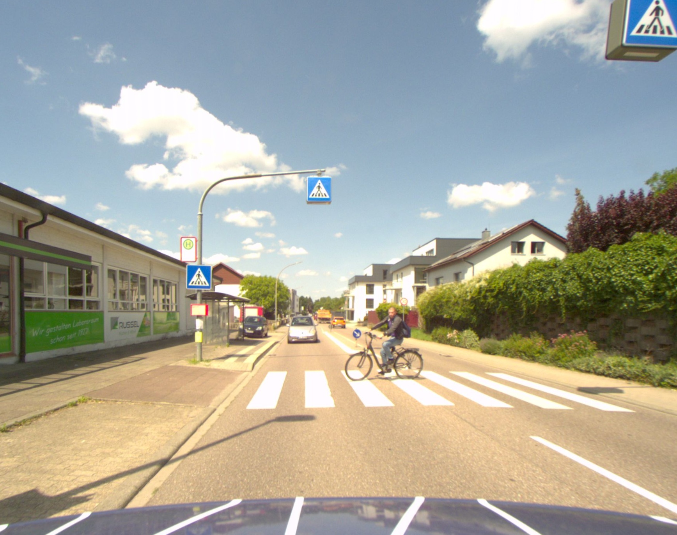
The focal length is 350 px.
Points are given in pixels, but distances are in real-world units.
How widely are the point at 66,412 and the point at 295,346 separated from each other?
14280 mm

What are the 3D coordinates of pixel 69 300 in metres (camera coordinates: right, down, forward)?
(-9.47, 1.14, 11.41)

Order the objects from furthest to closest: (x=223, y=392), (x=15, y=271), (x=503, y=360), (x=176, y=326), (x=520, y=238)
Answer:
(x=520, y=238)
(x=176, y=326)
(x=503, y=360)
(x=15, y=271)
(x=223, y=392)

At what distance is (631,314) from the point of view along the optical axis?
410 inches

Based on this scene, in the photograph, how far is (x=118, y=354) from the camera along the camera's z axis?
480 inches

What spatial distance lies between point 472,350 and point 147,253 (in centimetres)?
1588

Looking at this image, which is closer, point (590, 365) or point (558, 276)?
point (590, 365)

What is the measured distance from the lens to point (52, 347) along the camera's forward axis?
10.2 m

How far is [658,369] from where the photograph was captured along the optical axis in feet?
30.7

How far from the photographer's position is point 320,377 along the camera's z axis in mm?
9164

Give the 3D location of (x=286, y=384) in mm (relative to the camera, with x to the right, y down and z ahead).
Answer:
(-1329, 2889, 8315)

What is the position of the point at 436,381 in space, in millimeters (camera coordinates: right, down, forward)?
(2435, 2922, 9033)

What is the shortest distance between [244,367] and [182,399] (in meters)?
3.95

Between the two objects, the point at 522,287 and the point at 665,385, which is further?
the point at 522,287

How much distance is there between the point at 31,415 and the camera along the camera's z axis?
4.60 metres

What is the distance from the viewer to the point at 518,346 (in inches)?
540

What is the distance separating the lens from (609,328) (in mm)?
11306

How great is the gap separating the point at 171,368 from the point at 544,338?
522 inches

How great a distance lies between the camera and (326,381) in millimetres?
8625

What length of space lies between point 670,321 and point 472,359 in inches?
235

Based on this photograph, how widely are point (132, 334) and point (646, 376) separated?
1812cm

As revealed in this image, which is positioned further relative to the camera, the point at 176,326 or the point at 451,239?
the point at 451,239

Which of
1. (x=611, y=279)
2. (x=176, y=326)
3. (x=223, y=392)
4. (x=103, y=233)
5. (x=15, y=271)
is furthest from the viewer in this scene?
(x=176, y=326)
